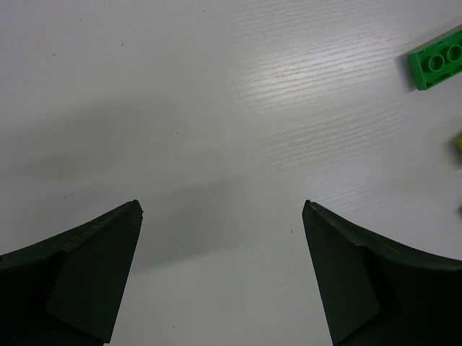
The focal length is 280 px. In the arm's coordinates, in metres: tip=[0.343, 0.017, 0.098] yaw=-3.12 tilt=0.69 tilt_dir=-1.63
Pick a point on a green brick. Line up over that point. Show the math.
Green brick: pixel (435, 63)
Going straight down, the gripper lands at: (218, 175)
Gap right in the picture ~ 0.178 m
Gap up in the picture ~ 0.090 m
Picture right, in the arm's axes = (cos(yaw), sin(yaw)) = (cos(-3.12), sin(-3.12)) = (-1.000, -0.022)
Picture up, in the arm's axes = (-sin(yaw), cos(yaw)) = (0.022, -1.000)
Move = gap right * picture right + gap up * picture up = 0.178 * (-1.000, -0.022) + 0.090 * (0.022, -1.000) = (-0.176, -0.094) m
Goal = tip + move = (0.343, 0.017) + (-0.176, -0.094) = (0.167, -0.077) m
Length of the move = sqrt((-0.176)**2 + (-0.094)**2) = 0.200 m
Lined up to begin with (within 0.02 m)? 0.200 >= 0.02, so no
